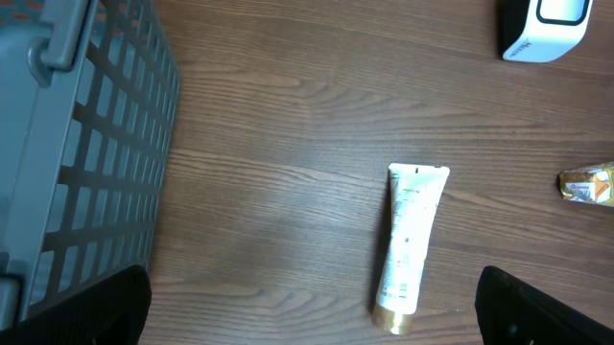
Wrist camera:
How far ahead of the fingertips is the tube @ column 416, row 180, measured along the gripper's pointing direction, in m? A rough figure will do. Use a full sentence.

Only counting the approach direction, the tube @ column 416, row 180 is forward of the fingertip plane by 0.28 m.

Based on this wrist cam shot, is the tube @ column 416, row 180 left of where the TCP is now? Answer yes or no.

No.

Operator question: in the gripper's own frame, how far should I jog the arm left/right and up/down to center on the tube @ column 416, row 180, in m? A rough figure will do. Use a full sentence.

The sideways and vertical offset from the gripper's axis to the tube @ column 416, row 180 is 0.14 m right and 0.11 m down.

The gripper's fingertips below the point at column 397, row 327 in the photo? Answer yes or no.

No.

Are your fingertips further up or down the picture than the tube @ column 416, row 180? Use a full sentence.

The fingertips are further down in the picture.

